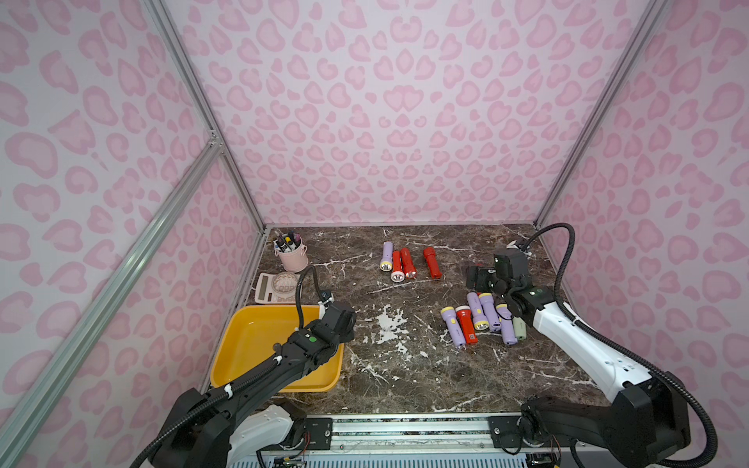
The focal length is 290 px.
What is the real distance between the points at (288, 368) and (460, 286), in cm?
67.8
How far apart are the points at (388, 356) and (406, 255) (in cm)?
36.9
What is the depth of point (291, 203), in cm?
118.7
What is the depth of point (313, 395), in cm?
81.3
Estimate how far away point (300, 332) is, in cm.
62.1
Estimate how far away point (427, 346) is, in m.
0.902
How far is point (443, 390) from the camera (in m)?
0.821
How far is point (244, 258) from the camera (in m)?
1.165
